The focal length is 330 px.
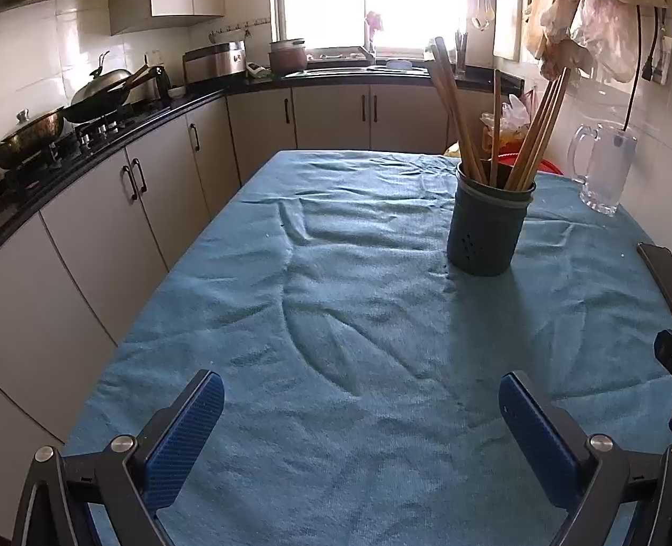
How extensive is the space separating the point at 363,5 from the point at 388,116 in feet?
3.050

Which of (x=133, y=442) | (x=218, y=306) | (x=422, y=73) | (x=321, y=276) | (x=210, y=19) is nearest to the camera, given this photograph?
(x=133, y=442)

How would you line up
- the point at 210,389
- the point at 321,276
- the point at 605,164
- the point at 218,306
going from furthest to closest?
1. the point at 605,164
2. the point at 321,276
3. the point at 218,306
4. the point at 210,389

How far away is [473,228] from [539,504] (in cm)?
24.8

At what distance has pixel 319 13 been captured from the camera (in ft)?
5.217

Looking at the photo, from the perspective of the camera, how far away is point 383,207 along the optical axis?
0.437m

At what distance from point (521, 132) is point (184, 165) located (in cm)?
139.9

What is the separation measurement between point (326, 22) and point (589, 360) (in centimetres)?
220.1

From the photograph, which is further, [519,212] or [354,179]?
[354,179]

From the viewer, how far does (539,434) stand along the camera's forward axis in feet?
0.237

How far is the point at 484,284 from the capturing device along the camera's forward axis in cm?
31.2

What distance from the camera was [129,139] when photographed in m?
0.881

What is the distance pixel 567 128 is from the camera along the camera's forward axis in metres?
0.803

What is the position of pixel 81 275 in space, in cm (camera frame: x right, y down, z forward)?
(-75.3, 0.2, 74.5)

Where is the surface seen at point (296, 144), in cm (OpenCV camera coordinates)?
(-20.5, -64.6, 156.1)

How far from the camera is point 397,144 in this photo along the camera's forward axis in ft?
4.823

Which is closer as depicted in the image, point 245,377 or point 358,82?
point 245,377

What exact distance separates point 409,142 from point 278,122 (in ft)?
2.135

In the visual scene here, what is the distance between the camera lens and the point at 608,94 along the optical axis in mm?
542

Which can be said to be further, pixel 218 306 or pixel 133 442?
pixel 218 306

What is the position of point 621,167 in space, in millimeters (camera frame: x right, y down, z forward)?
(485, -188, 378)

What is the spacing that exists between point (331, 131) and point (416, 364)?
57.42 inches

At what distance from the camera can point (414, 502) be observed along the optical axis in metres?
0.162
